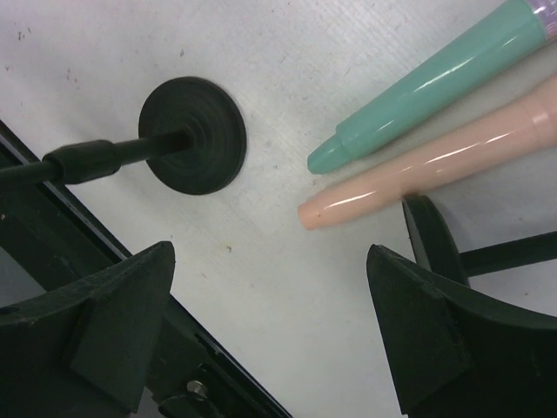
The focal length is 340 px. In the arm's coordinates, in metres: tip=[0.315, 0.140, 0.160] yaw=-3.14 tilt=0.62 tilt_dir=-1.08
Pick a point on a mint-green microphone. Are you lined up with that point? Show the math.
Mint-green microphone: pixel (520, 26)
Where the gripper would land if lowered straight down: (332, 173)
Error right in the picture ≈ 0.109 m
Error up in the picture ≈ 0.103 m
Picture right, in the arm's axes = (cos(yaw), sin(yaw)) = (cos(-3.14), sin(-3.14)) = (-1.000, -0.002)
Picture up, in the arm's axes = (-sin(yaw), cos(yaw)) = (0.002, -1.000)
Move = error right × picture right + error up × picture up = 0.109 × (-1.000, -0.002) + 0.103 × (0.002, -1.000) = (-0.109, -0.103) m
Goal = tip + move = (0.315, 0.140) + (-0.109, -0.103) = (0.206, 0.037) m
Distance to move = √((-0.109)² + (-0.103)²) = 0.150 m
Lined up (within 0.02 m)? 0.150 ≥ 0.02, so no
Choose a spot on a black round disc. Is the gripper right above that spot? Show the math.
Black round disc: pixel (190, 104)
Where the gripper would land if lowered straight down: (332, 173)
Error right in the picture ≈ -0.127 m
Error up in the picture ≈ 0.054 m
Picture right, in the arm's axes = (cos(yaw), sin(yaw)) = (cos(-3.14), sin(-3.14)) = (-1.000, -0.002)
Picture up, in the arm's axes = (-sin(yaw), cos(yaw)) = (0.002, -1.000)
Move = error right × picture right + error up × picture up = -0.127 × (-1.000, -0.002) + 0.054 × (0.002, -1.000) = (0.127, -0.054) m
Goal = tip + move = (0.315, 0.140) + (0.127, -0.054) = (0.442, 0.086) m
Distance to move = √(0.127² + (-0.054)²) = 0.138 m
Lined up (within 0.02 m)? 0.138 ≥ 0.02, so no
